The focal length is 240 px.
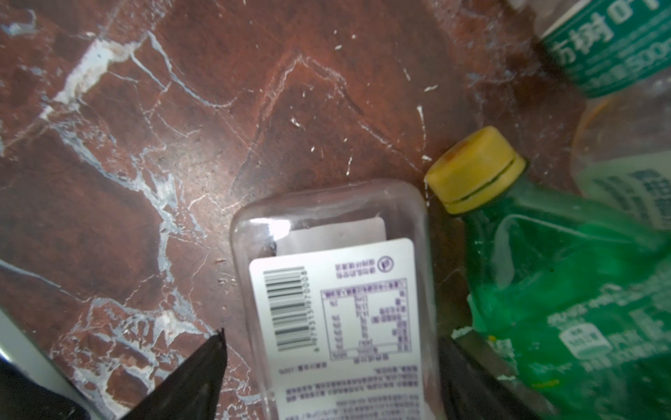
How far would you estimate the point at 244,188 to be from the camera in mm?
112

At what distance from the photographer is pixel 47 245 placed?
0.117 m

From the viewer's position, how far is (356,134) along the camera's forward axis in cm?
10.8

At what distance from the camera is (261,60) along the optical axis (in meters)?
0.103

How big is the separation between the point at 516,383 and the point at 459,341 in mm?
40

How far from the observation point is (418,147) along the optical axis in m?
0.108

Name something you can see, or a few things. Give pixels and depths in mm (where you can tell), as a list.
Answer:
- clear flat bottle (337, 291)
- crushed green bottle (566, 272): 84 mm

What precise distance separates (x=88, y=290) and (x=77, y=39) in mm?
110

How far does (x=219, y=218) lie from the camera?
0.375ft

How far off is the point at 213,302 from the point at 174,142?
0.246ft

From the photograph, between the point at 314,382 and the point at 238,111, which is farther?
the point at 238,111

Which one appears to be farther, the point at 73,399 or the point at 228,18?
the point at 73,399

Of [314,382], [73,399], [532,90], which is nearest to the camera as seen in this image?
[314,382]

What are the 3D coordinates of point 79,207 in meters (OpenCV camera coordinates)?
(-0.119, -0.002, 0.114)

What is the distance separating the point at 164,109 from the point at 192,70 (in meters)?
0.021

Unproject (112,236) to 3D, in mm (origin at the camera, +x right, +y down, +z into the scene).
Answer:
(-105, 11, 116)

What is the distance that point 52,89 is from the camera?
10.5 centimetres

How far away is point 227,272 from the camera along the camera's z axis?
11.9 centimetres
